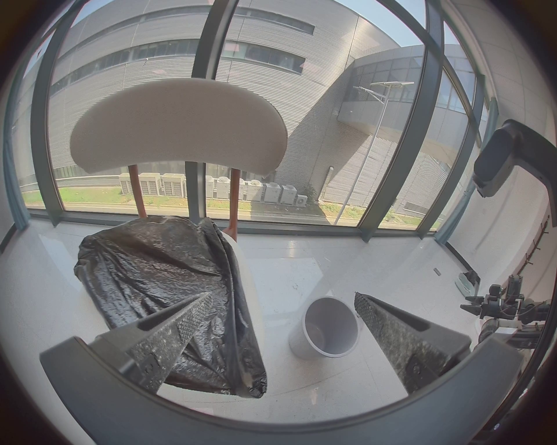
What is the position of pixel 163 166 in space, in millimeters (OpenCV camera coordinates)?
(-649, -325, 701)

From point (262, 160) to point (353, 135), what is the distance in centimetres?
92.0

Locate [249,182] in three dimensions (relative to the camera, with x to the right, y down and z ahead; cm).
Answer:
(-17.6, -25.5, 91.3)

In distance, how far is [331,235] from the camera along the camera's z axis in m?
1.28

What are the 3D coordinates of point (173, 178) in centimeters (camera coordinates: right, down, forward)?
(-61.3, -26.5, 75.7)

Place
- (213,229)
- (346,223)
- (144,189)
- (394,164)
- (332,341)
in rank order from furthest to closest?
(346,223)
(394,164)
(144,189)
(332,341)
(213,229)

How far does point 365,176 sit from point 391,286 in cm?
91.4

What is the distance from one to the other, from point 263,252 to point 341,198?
0.76m

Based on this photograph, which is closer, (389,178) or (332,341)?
(332,341)

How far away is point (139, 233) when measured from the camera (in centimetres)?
22.1

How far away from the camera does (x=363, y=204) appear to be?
1.30 metres

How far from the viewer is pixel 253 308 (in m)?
0.26

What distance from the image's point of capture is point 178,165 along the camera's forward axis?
719 millimetres

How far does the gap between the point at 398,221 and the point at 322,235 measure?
49.10 inches

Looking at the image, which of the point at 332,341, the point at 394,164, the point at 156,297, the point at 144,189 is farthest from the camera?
the point at 394,164

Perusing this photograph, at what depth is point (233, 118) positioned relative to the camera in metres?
0.22

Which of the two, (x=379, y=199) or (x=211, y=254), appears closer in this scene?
(x=211, y=254)

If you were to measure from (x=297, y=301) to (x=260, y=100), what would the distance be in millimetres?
816

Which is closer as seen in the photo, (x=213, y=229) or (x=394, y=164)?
(x=213, y=229)

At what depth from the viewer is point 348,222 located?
1391 mm

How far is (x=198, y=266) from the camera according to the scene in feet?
0.87

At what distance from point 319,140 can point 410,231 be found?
7.120 feet

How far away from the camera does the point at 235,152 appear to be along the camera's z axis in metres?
0.27
